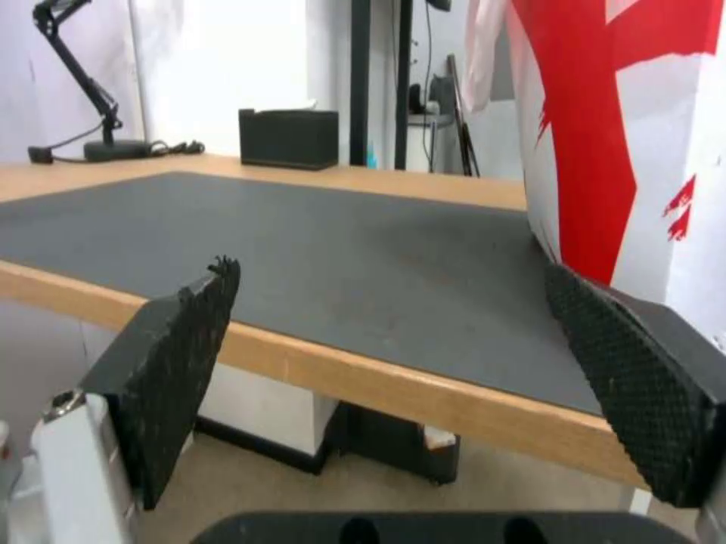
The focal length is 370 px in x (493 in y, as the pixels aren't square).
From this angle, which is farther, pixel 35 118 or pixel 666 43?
pixel 35 118

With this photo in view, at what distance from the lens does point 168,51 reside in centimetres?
100.1

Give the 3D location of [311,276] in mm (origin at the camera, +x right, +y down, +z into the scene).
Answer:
(-48, -1, 328)

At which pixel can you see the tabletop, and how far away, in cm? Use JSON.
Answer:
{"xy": [390, 268], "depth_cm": 34.8}

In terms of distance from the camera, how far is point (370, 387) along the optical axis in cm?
22.5

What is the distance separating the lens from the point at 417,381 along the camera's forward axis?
0.212 m

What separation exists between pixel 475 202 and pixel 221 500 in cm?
105.2

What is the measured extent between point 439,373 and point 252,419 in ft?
3.908

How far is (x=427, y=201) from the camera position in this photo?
578mm

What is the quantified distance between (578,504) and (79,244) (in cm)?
140.8

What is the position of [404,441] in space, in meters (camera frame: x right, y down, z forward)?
(0.134, 0.423, 1.273)

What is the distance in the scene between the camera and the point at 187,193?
58.9 centimetres

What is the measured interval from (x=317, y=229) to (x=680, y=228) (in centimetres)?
33.9

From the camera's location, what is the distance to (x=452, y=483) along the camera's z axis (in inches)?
47.79

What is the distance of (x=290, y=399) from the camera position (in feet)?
3.924

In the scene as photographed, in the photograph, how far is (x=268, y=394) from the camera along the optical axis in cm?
122.3

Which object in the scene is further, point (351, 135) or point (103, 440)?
point (351, 135)

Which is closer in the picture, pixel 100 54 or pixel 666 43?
pixel 666 43
